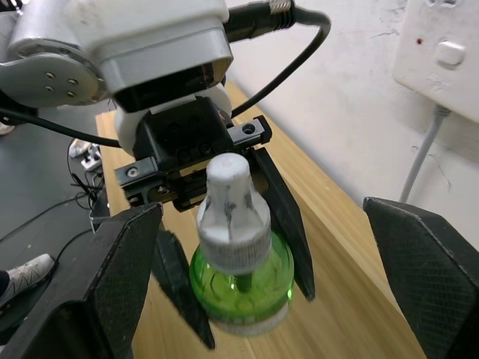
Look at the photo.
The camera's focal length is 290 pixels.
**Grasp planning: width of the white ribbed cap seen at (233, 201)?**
Somewhere near 2.6 cm.

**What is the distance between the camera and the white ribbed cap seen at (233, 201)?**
Somewhere near 9.5 cm.

